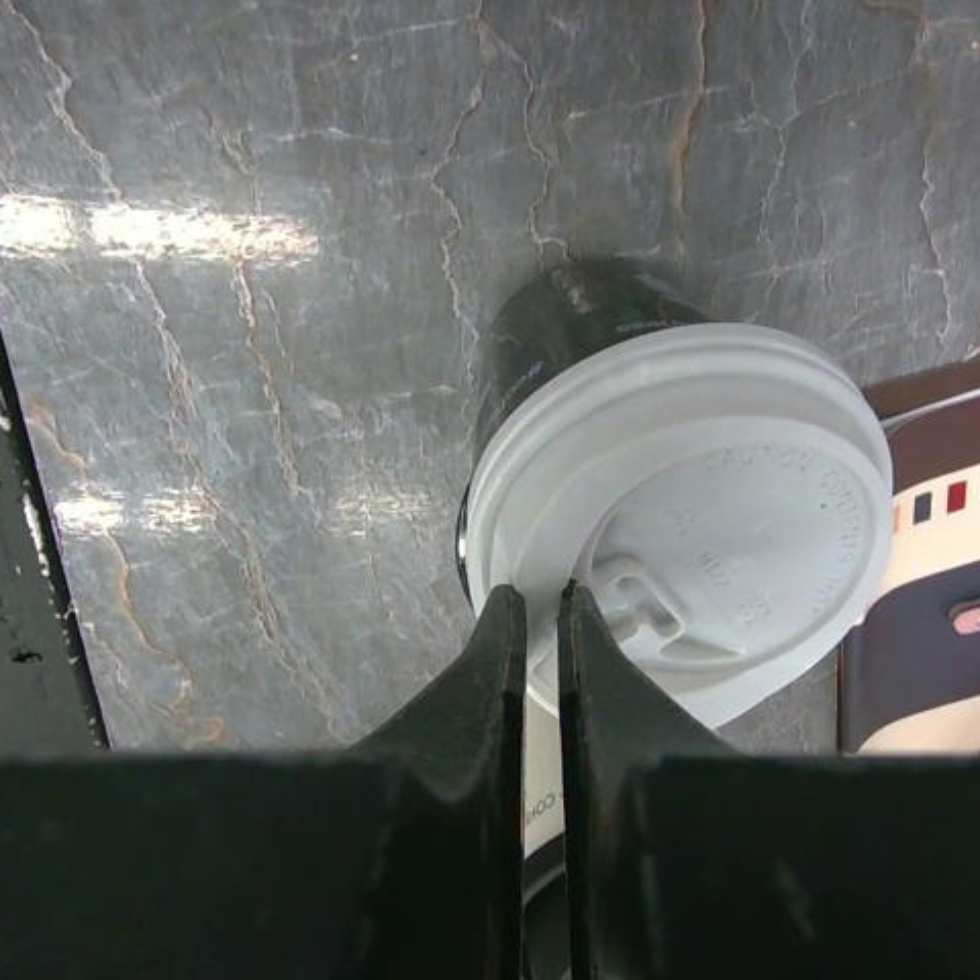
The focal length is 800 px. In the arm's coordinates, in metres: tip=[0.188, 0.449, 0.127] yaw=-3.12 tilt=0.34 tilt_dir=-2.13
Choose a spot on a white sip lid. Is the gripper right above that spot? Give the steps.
White sip lid: at (697, 474)
Where the gripper would land: (475, 360)
Error right in the image ≈ 0.028 m
Error up in the image ≈ 0.025 m, after correcting for the viewing angle (in raw pixels, the point is below the landing spot)
Image right, in the arm's axes = (cos(yaw), sin(yaw)) = (cos(-3.12), sin(-3.12)) = (-1.000, -0.022)
Image up, in the arm's axes = (-sin(yaw), cos(yaw)) = (0.022, -1.000)
Move = error right × image right + error up × image up = 0.028 × (-1.000, -0.022) + 0.025 × (0.022, -1.000) = (-0.027, -0.026) m
Goal = tip + move = (0.188, 0.449) + (-0.027, -0.026) = (0.161, 0.423) m
Distance to move = √((-0.027)² + (-0.026)²) = 0.037 m
Lined up (within 0.02 m)? 0.037 ≥ 0.02, so no
